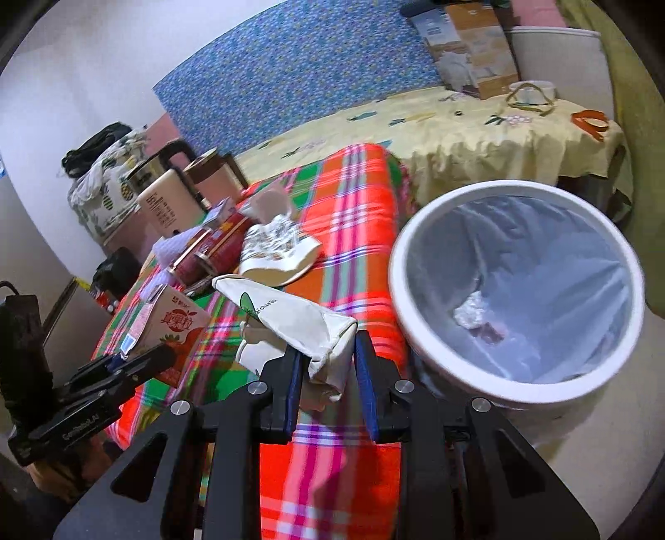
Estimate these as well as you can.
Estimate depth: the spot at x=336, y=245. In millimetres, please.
roughly 265 mm
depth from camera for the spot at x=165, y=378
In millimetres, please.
roughly 156 mm
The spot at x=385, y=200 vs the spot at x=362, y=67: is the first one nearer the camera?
yes
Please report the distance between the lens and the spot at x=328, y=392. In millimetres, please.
roughly 106 mm
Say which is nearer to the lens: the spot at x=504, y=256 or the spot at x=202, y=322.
the spot at x=202, y=322
